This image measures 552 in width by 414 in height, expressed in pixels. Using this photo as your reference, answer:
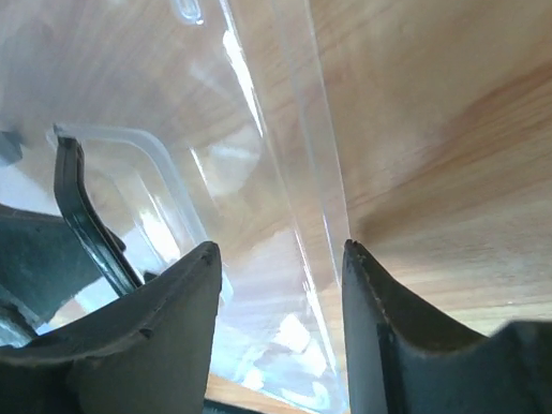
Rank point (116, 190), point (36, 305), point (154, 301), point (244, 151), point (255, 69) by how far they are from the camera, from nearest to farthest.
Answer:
point (154, 301) → point (255, 69) → point (244, 151) → point (36, 305) → point (116, 190)

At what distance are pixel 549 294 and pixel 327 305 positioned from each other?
8.9 centimetres

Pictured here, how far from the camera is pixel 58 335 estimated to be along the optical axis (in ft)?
0.253

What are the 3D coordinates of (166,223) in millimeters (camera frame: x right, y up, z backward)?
(-52, -8, -224)

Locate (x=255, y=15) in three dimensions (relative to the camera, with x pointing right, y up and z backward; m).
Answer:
(-0.005, 0.047, -0.112)

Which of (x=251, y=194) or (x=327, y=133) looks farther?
(x=251, y=194)

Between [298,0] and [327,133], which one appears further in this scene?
[327,133]

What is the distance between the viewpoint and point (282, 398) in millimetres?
307

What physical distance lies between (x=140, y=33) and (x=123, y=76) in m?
0.025

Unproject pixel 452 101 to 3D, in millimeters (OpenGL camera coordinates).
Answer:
(38, 23, -98)

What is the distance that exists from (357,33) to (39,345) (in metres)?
0.085

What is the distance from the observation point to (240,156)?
154mm

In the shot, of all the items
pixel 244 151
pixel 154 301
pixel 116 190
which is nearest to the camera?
pixel 154 301

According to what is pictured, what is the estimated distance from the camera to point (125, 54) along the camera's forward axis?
153 millimetres

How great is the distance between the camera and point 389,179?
0.405 feet

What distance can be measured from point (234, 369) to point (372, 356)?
0.274 metres

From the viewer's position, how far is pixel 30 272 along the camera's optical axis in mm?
166

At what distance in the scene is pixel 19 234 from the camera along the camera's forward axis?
15.8 centimetres

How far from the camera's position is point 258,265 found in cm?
19.9

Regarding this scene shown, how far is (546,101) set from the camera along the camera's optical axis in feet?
0.283

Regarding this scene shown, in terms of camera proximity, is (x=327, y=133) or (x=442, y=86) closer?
(x=442, y=86)

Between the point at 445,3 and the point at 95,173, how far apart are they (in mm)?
194

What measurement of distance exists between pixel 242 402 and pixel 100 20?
319mm
